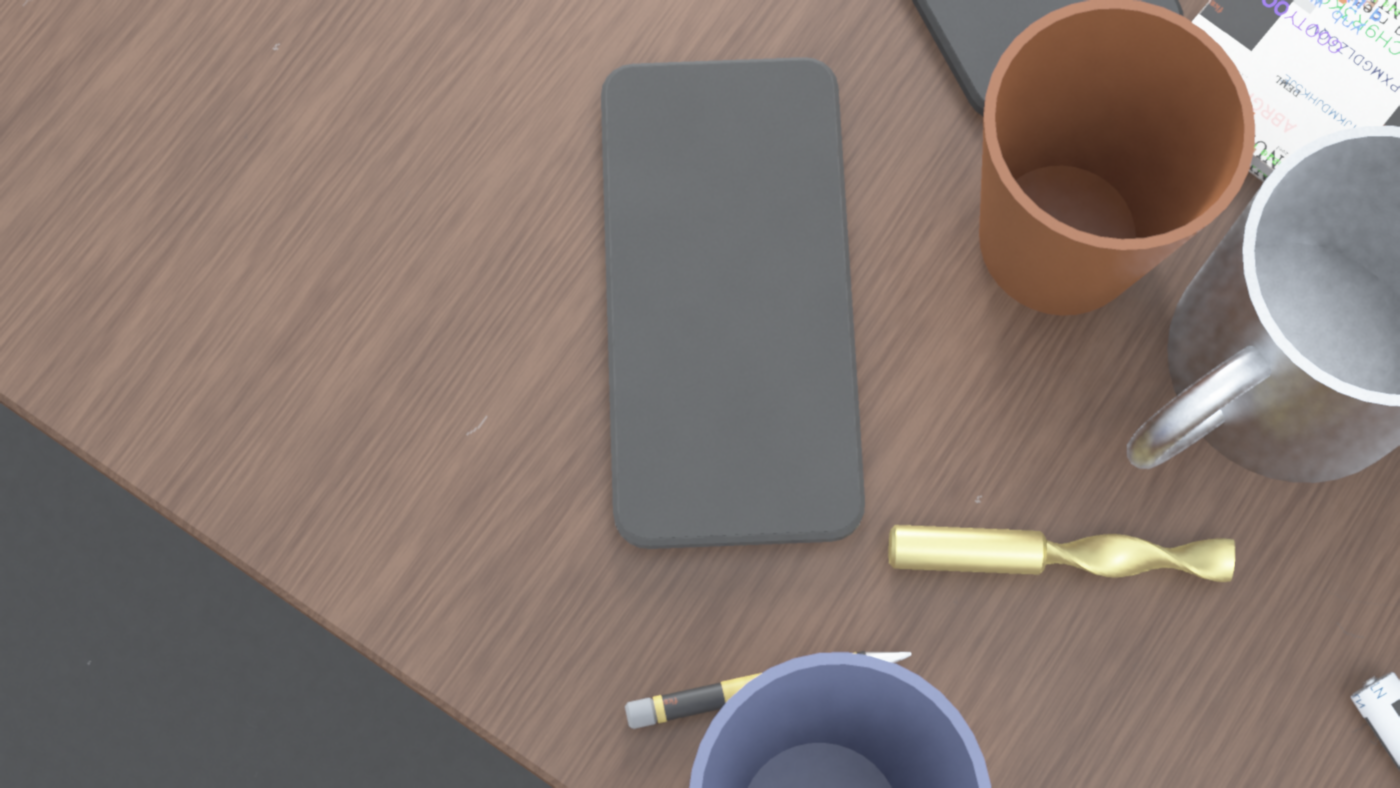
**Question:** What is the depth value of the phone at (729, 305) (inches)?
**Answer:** 24.2

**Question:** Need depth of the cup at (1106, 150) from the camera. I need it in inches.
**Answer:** 24.2

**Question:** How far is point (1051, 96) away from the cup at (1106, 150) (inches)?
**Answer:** 1.5

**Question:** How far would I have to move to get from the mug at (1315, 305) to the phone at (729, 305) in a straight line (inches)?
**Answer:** 7.2

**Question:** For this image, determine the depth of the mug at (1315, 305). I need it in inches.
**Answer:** 24.3

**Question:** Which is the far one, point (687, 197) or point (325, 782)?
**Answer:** point (325, 782)

